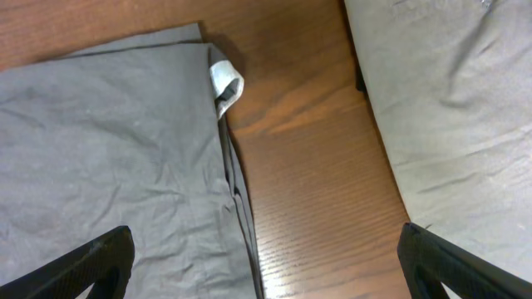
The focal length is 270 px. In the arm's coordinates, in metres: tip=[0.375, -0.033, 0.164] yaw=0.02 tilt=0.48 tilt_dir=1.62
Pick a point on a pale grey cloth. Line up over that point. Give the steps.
Pale grey cloth: pixel (444, 50)
Spot straight below the gripper: (266, 192)
Gap right in the picture ~ 0.152 m
Gap up in the picture ~ 0.126 m
Picture right, in the arm's axes = (cos(yaw), sin(yaw)) = (cos(0.02), sin(0.02)) = (1.000, 0.020)
Picture up, in the arm's axes = (-sin(yaw), cos(yaw)) = (-0.020, 1.000)
Move = gap right * picture right + gap up * picture up = 0.152 * (1.000, 0.020) + 0.126 * (-0.020, 1.000) = (0.149, 0.129) m
Target = tip + move = (0.375, -0.033) + (0.149, 0.129) = (0.524, 0.096) m
Length of the move = sqrt(0.149**2 + 0.129**2) = 0.197 m
Lined up already (within 0.02 m)? 0.197 >= 0.02, so no
